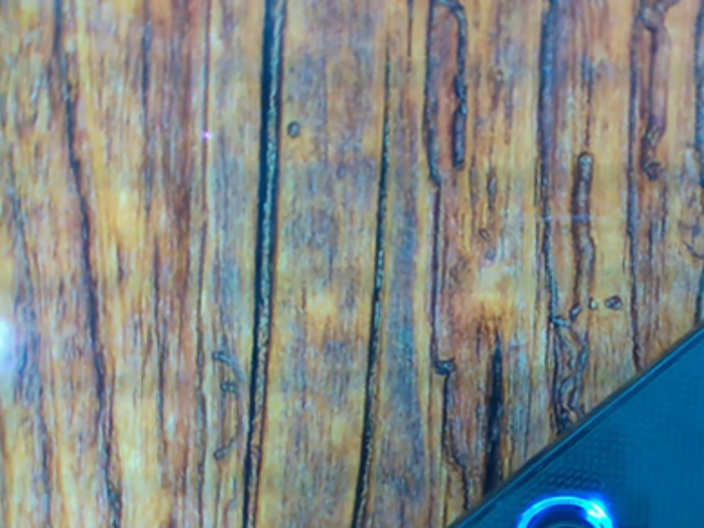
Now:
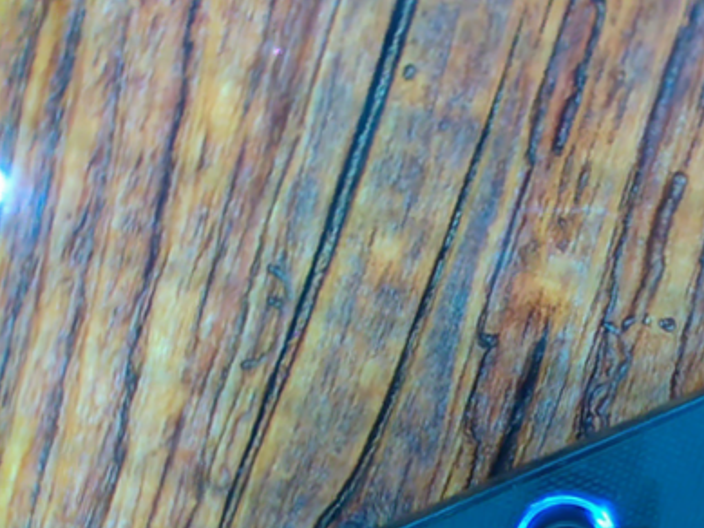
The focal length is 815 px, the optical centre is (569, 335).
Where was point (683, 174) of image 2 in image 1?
[587, 154]
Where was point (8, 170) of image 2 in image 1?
out of view
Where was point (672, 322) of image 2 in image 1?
[618, 300]
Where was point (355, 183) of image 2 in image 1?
[272, 251]
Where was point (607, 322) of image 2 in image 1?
[555, 317]
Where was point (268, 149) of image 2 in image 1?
[180, 241]
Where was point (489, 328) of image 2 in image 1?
[442, 354]
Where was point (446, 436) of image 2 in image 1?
[430, 470]
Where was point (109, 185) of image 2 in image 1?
[39, 318]
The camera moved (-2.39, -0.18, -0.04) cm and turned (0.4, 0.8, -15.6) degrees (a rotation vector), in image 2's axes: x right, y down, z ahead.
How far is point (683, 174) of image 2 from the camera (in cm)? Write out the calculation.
Same point in image 1: (587, 154)
Lens distortion: small
Without the rotation = (587, 154) rotated by (-0.4, -0.8, 15.6) degrees = (623, 170)
Parallax in x = 623 - 683 = -60 px
Pixels from centre = 623 - 569 = 54 px
Depth = (focal length * move right - pixels from centre * move ahead) / parallax = (815 * (-2.39) - 54 * (-0.04)) / (-60) = (-1947.85 - (-2.16)) / (-60) = -1945.69 / (-60) = 32.4 cm
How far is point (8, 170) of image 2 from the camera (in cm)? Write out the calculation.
Same point in image 1: out of view, so can't triangulate
Estimated depth ≈ 31.3 cm
